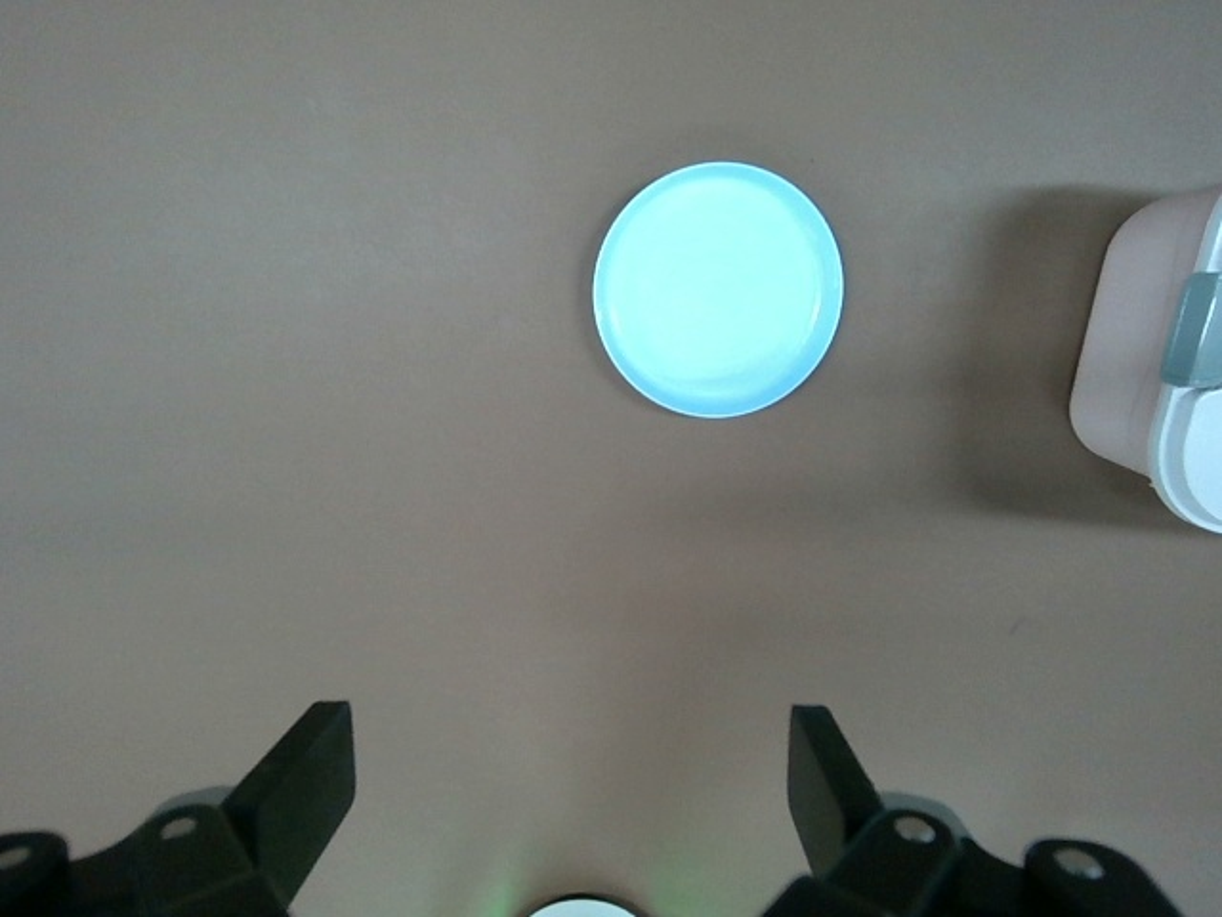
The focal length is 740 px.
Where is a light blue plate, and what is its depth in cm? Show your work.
Pixel: (718, 276)
Edge pixels: (718, 163), (718, 417)
Apparent size = 417 − 163 = 254 px
Real size ≈ 18.6 cm
Distance = focal length × real size / apparent size = 740 × 18.6 / 254 = 54.2 cm
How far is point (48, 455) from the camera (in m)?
0.595
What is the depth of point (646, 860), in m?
0.680
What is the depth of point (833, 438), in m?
0.593
